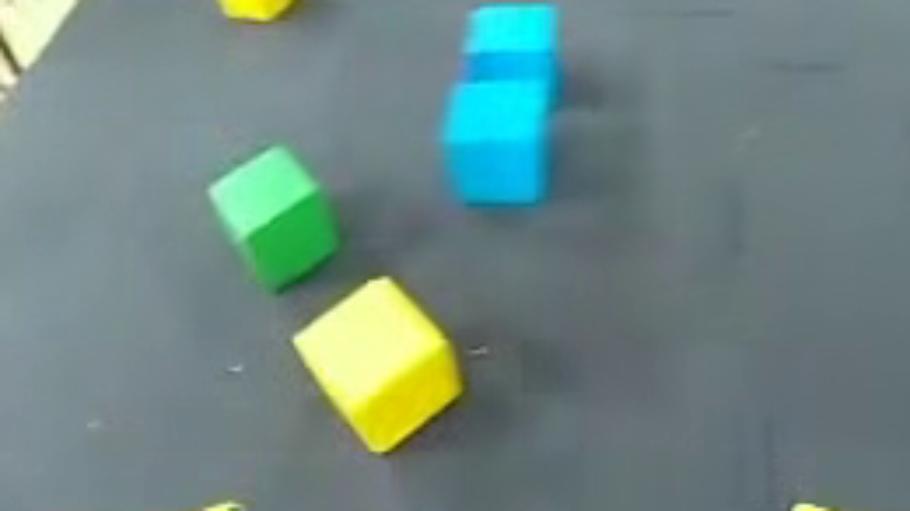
Between the green cube near x=278, y=215 and the blue cube near x=502, y=117, which would max() with key set to pixel x return, the green cube near x=278, y=215 or the blue cube near x=502, y=117?
=> the blue cube
After rotating the image a quarter turn to the right, would the green cube near x=278, y=215 sit above or below the blue cube near x=502, y=117?
=> above
